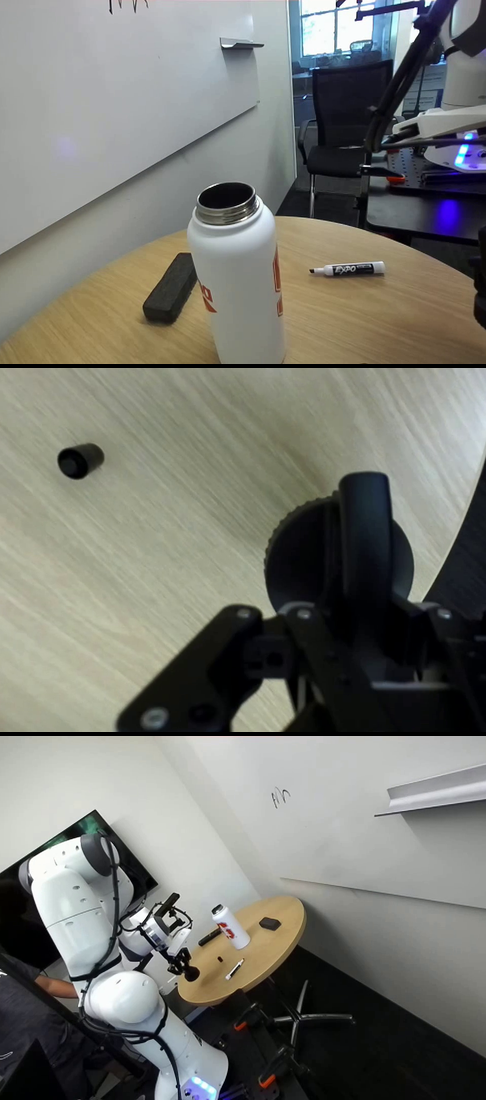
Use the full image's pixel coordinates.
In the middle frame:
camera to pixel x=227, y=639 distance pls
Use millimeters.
111
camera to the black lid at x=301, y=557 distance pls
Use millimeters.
183
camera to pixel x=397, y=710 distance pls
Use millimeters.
84
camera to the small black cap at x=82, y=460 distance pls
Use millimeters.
235
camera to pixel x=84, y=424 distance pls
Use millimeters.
251
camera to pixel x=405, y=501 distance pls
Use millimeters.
245
